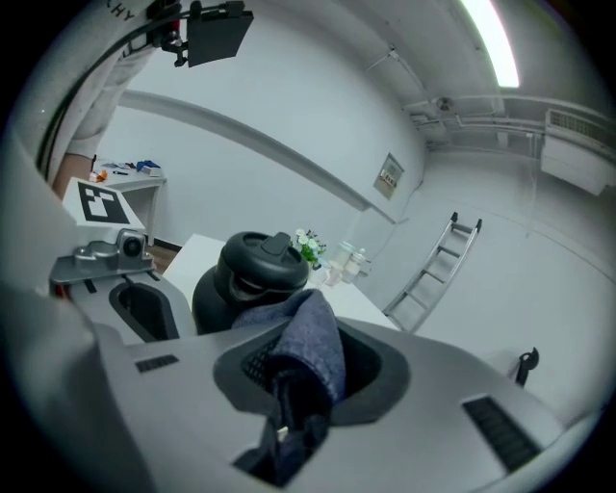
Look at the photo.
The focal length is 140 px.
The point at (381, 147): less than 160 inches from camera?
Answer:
Yes
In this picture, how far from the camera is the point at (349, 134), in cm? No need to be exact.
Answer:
140 centimetres
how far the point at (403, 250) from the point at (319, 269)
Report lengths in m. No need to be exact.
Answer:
1.99 metres
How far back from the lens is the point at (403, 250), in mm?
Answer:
2015 millimetres
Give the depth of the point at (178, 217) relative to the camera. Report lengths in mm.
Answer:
1224 millimetres
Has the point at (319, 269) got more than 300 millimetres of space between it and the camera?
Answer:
Yes
